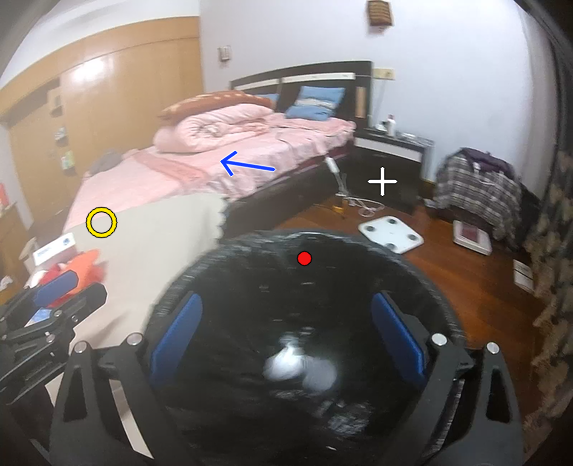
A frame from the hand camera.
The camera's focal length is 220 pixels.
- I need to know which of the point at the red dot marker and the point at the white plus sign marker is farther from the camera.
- Probably the point at the white plus sign marker.
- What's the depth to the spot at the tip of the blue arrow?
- It's about 94.5 centimeters away.
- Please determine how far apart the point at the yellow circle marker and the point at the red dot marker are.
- ~53.3 centimeters
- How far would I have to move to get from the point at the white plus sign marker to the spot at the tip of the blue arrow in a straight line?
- ~99.4 centimeters
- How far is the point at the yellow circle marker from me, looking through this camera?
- The point at the yellow circle marker sits about 42.6 centimeters away.
